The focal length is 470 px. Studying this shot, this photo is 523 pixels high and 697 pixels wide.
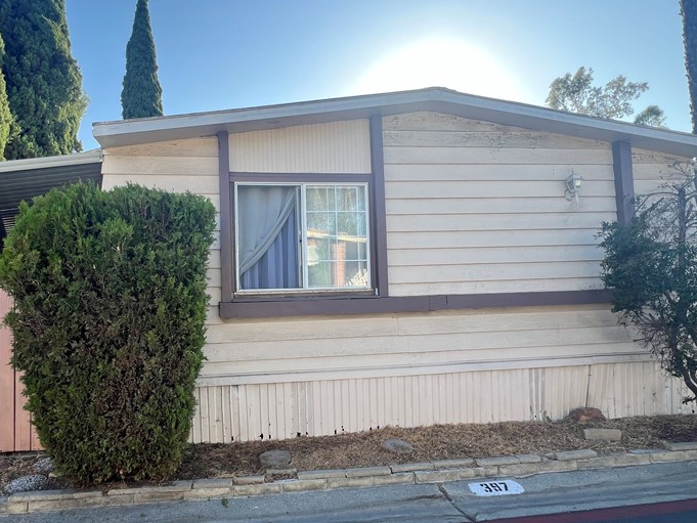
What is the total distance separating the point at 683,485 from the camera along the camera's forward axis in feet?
15.0

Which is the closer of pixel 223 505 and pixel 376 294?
pixel 223 505

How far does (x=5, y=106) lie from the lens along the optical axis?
932cm

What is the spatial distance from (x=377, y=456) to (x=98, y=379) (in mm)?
2743

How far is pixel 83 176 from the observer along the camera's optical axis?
564 cm

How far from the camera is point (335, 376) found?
17.6ft

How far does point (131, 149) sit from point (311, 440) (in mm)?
3790

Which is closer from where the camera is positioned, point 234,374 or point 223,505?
point 223,505

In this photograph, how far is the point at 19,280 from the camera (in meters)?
3.46

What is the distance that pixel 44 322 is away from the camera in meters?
3.49

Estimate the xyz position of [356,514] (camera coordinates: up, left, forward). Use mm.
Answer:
(-2038, -49, 3716)

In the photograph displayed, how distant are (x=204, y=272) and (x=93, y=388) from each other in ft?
4.28

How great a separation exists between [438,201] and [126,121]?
3.64 meters

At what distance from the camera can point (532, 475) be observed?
4.59 m

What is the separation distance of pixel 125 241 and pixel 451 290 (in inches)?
147

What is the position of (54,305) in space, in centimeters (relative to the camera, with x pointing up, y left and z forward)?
(-35, 236, 350)

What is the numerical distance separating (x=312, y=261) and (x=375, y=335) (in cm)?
113

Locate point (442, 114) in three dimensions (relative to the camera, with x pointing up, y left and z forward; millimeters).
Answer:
(1813, -1122, 6080)

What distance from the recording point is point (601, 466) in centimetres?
482

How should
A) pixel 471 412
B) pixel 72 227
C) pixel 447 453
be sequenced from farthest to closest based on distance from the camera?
pixel 471 412, pixel 447 453, pixel 72 227

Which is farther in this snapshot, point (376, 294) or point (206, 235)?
point (376, 294)

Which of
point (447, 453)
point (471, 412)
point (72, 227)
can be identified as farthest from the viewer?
point (471, 412)

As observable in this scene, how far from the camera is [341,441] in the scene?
5.08 metres
